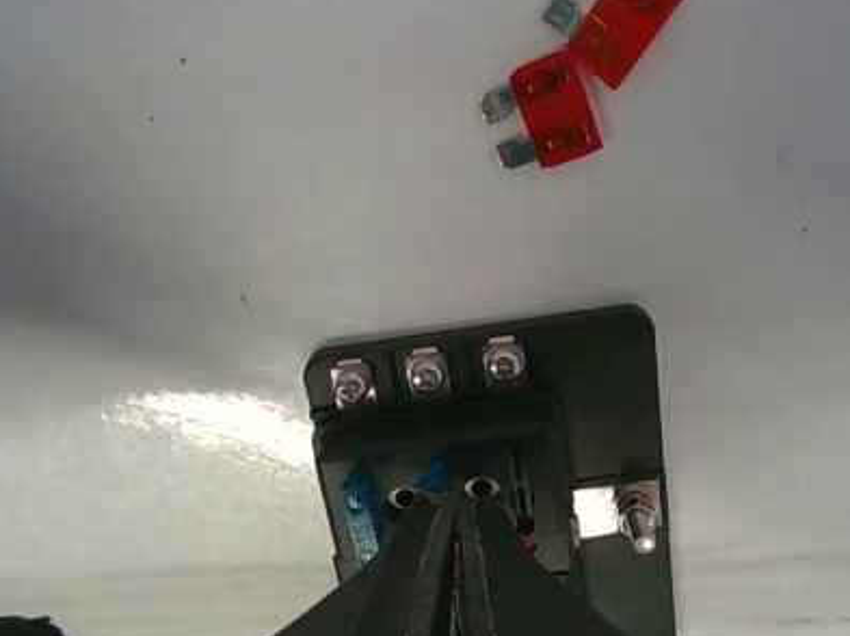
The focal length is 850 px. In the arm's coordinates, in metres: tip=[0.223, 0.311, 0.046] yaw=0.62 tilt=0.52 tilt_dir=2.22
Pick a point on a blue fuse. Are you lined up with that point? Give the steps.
Blue fuse: at (357, 489)
Where the gripper would land: (443, 472)
Gap right in the picture ≈ -0.017 m
Gap up in the picture ≈ -0.003 m
Picture right, in the arm's axes = (cos(yaw), sin(yaw)) = (cos(0.62), sin(0.62)) = (0.814, 0.581)
Picture up, in the arm's axes = (-sin(yaw), cos(yaw)) = (-0.581, 0.814)
Move = gap right × picture right + gap up × picture up = -0.017 × (0.814, 0.581) + (-0.003) × (-0.581, 0.814) = (-0.012, -0.012) m
New position = tip + move = (0.223, 0.311) + (-0.012, -0.012) = (0.211, 0.299) m
Length of the move = √((-0.012)² + (-0.012)²) = 0.017 m
Lined up (within 0.02 m)? 0.017 < 0.02, so yes
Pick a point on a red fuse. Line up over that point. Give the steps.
Red fuse: at (543, 89)
Where the gripper would land: (443, 472)
Gap right in the picture ≈ 0.019 m
Gap up in the picture ≈ 0.069 m
Picture right, in the arm's axes = (cos(yaw), sin(yaw)) = (cos(0.62), sin(0.62)) = (0.814, 0.581)
Picture up, in the arm's axes = (-sin(yaw), cos(yaw)) = (-0.581, 0.814)
Move = gap right × picture right + gap up × picture up = 0.019 × (0.814, 0.581) + 0.069 × (-0.581, 0.814) = (-0.025, 0.067) m
New position = tip + move = (0.223, 0.311) + (-0.025, 0.067) = (0.198, 0.378) m
Length of the move = √((-0.025)² + 0.067²) = 0.072 m
Lined up to begin with (within 0.02 m)? 0.072 ≥ 0.02, so no
